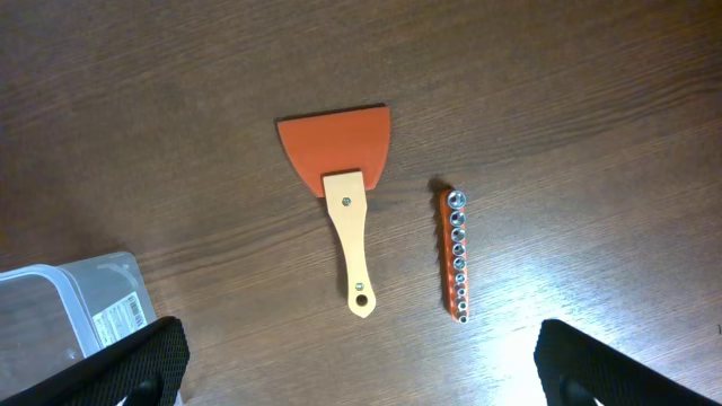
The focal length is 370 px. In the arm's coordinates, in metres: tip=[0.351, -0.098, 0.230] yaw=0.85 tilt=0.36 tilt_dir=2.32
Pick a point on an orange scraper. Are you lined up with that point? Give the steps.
Orange scraper: at (336, 141)
Spot straight below the gripper: (348, 225)
Gap right in the image ≈ -0.012 m
Gap up in the image ≈ 0.072 m
Image right, in the arm's axes = (cos(yaw), sin(yaw)) = (cos(0.85), sin(0.85)) = (0.660, 0.751)
Image up, in the arm's axes = (-sin(yaw), cos(yaw)) = (-0.751, 0.660)
Move = gap right × image right + gap up × image up = -0.012 × (0.660, 0.751) + 0.072 × (-0.751, 0.660) = (-0.062, 0.039) m
New position = tip + move = (0.351, -0.098) + (-0.062, 0.039) = (0.289, -0.059) m
Distance to move = √((-0.062)² + 0.039²) = 0.073 m
Lined up (within 0.02 m)? 0.073 ≥ 0.02, so no
